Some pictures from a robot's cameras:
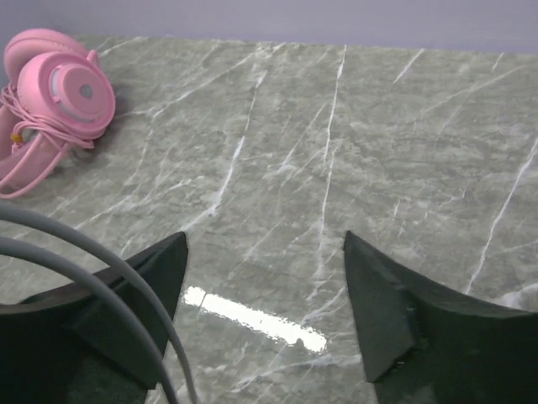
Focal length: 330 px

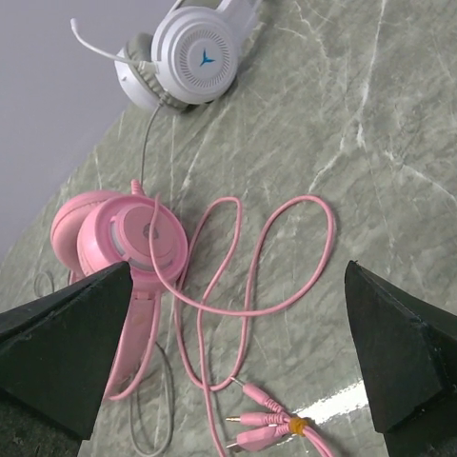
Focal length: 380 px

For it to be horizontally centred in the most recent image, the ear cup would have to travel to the right.
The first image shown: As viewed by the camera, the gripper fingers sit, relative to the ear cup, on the right.
